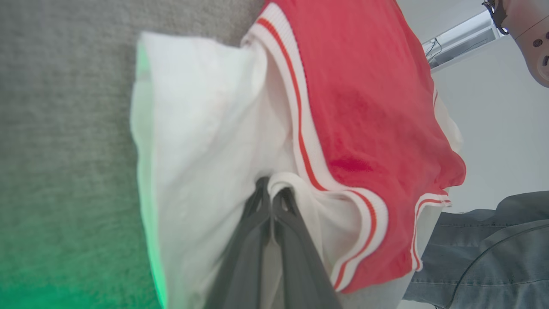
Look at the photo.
1. the spot at <483, 217> or the spot at <450, 283> nearer to camera
spot at <450, 283>
2. Tell me the distance from the camera to the spot at <486, 217>. Give it in m. Leave out the unit.
0.474
3. Tell me the distance between the spot at <483, 217> and the spot at <450, 283>. Give it in m. Leave out the unit.
0.200
